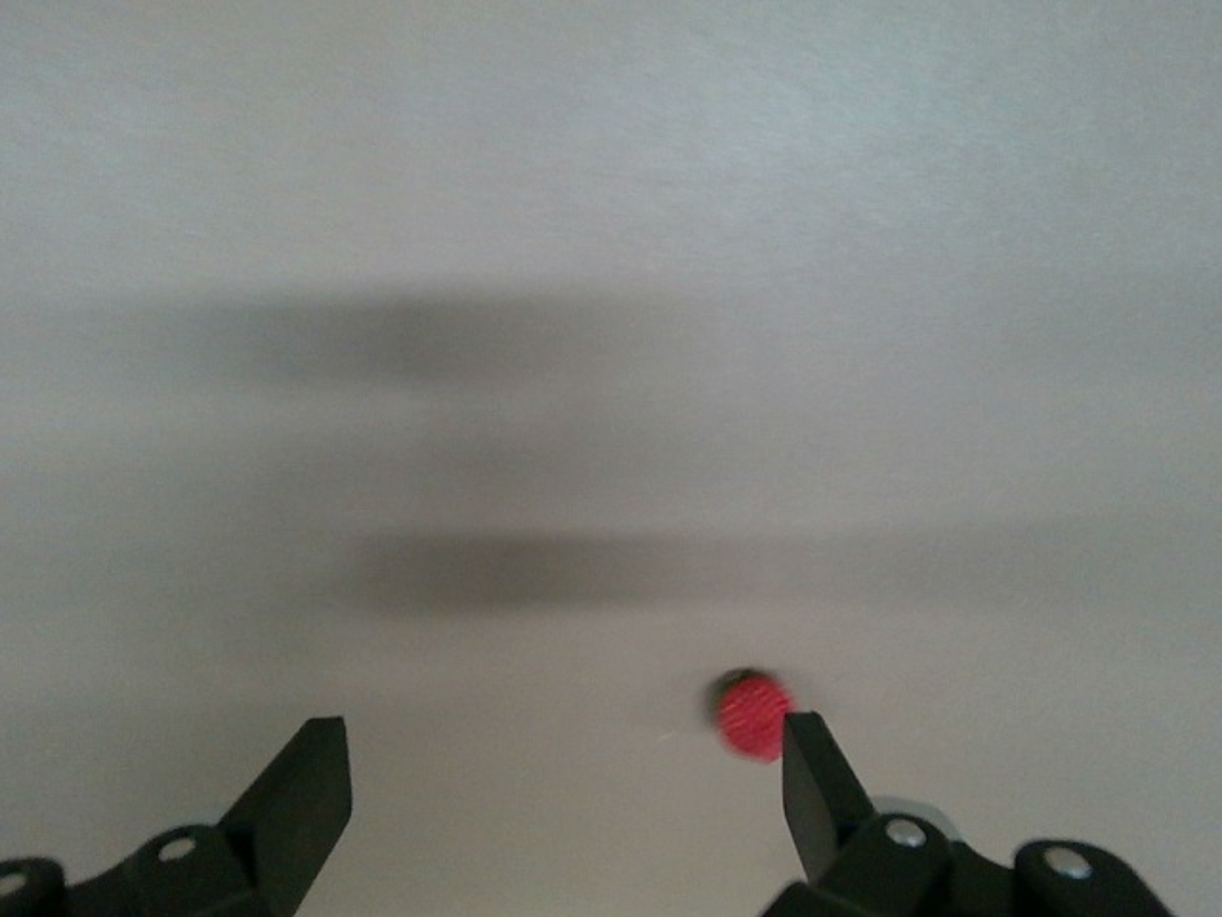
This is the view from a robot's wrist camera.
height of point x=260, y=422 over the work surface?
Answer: 0.0 cm.
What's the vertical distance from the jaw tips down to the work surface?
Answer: 12.5 cm.
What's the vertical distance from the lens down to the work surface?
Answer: 26.3 cm.
